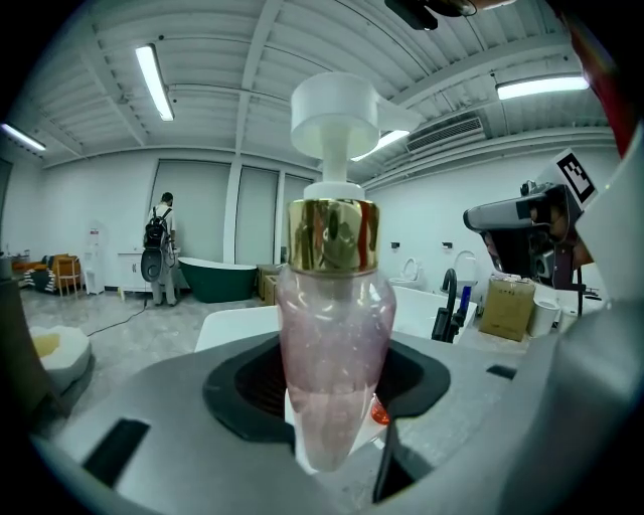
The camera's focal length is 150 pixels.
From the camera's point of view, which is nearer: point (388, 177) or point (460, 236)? Point (460, 236).
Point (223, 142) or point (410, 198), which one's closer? Point (223, 142).
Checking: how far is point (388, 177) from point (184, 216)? 439 cm.
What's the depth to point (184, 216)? 224 cm.
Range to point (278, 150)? 277 cm.
